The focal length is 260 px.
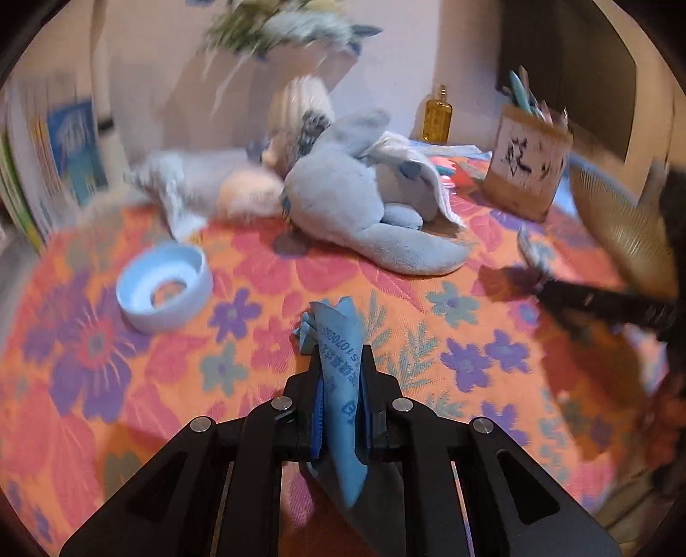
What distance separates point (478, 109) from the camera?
0.447 metres

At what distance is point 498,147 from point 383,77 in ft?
0.996

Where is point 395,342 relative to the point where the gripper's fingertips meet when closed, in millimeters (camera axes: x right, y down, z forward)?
(29, -6, 1)

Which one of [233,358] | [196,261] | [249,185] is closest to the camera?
[233,358]

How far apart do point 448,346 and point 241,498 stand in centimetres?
11.9

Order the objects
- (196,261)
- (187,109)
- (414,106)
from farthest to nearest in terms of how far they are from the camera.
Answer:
(414,106) → (187,109) → (196,261)

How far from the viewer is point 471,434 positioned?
0.204ft

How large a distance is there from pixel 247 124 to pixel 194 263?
14.39 inches

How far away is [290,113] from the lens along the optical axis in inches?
10.38

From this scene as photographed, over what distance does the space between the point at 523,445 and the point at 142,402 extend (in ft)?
0.625

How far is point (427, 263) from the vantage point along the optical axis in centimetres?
16.1

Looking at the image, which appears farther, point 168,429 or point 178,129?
point 178,129

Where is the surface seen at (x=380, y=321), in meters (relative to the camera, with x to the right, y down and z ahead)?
(0.022, 0.019, 0.141)

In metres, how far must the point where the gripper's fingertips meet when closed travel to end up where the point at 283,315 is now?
0.038

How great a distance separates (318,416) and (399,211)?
0.492 feet

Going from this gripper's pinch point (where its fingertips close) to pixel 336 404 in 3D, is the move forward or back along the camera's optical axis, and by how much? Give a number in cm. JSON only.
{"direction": "back", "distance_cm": 4.4}

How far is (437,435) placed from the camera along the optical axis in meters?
0.063

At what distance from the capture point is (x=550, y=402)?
0.100 meters

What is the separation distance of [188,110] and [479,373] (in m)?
0.535

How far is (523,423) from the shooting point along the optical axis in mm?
95

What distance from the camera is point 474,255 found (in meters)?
0.187

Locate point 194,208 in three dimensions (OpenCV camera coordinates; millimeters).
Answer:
(-133, -72, 208)

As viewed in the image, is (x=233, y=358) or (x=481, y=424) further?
(x=233, y=358)

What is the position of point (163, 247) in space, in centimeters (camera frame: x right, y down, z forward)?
(-12.8, -2.9, 16.0)

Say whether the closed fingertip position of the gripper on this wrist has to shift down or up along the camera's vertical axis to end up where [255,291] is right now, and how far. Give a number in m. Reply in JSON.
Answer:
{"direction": "up", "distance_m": 0.032}

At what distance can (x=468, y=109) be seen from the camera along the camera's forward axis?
0.445 meters

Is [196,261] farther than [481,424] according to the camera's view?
Yes
